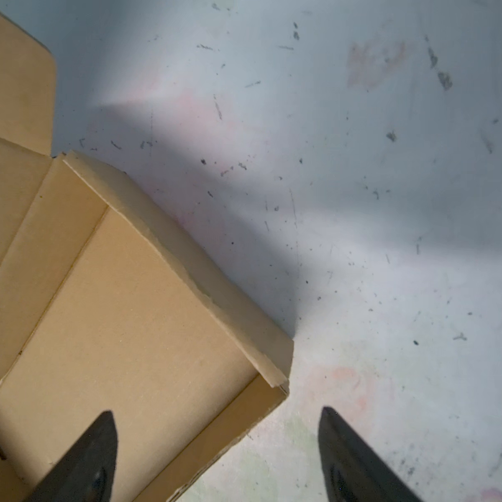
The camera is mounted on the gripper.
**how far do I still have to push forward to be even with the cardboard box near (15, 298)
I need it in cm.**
11.4

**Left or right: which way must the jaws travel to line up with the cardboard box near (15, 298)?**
left

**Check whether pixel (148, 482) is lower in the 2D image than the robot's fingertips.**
yes

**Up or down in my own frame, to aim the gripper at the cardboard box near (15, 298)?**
down

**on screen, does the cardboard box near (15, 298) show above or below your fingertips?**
above

